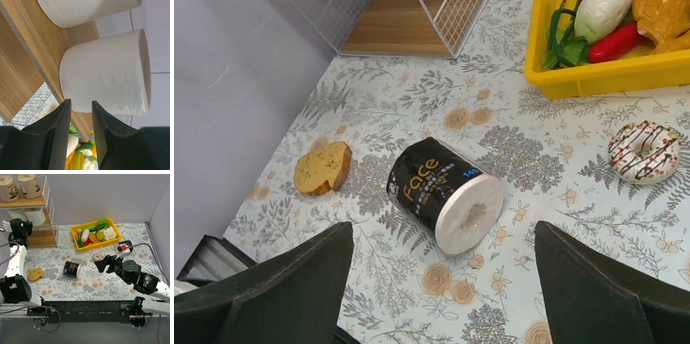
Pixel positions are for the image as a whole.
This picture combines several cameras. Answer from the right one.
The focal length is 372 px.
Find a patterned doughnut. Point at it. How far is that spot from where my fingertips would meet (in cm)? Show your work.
Where the fingertips would meet: at (442, 231), depth ~ 14.9 cm
Patterned doughnut: at (644, 151), depth ~ 38.2 cm
Forward = object depth - fingertip depth = 38.2 - 14.9 = 23.3 cm
Right of the fingertips ~ 20.7 cm
Down from the fingertips ~ -5.2 cm
Total distance = sqrt(forward**2 + right**2 + down**2) = sqrt(23.3**2 + 20.7**2 + (-5.2)**2) = 31.6 cm
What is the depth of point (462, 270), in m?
0.450
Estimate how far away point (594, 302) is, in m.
0.090
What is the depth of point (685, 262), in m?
0.350
